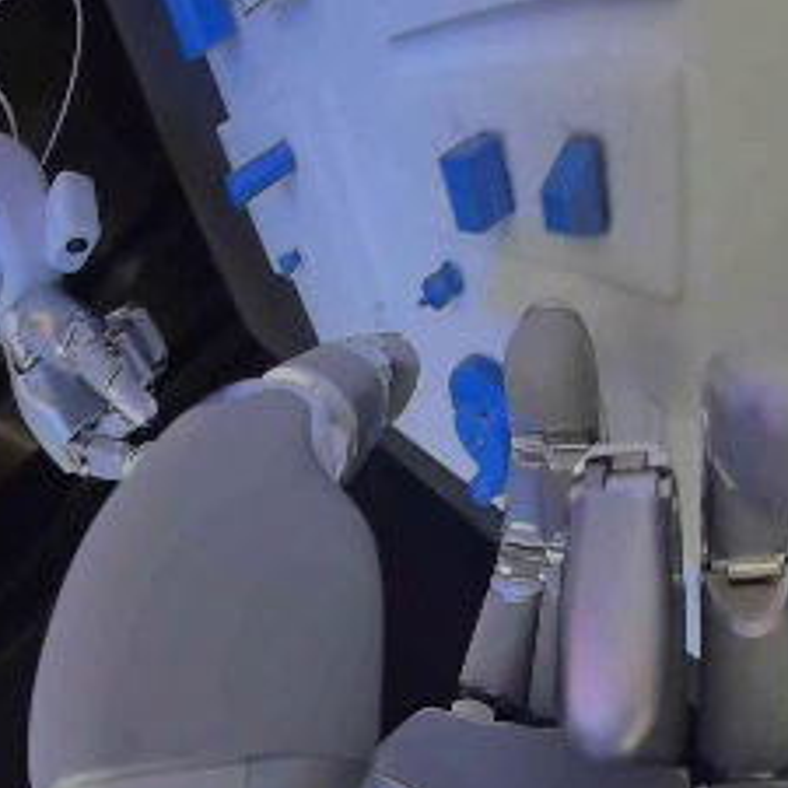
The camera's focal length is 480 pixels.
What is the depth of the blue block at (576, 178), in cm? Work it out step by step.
True span ≈ 2.2 cm
Opposite edges: (576, 138), (576, 236)
Apparent span = 236 - 138 = 98 px
Distance from the camera = focal length · true span / apparent span = 480 · 2.2 / 98 = 10.8 cm
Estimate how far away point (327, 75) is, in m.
0.188
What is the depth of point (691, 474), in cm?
16.2
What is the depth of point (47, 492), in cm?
108.9
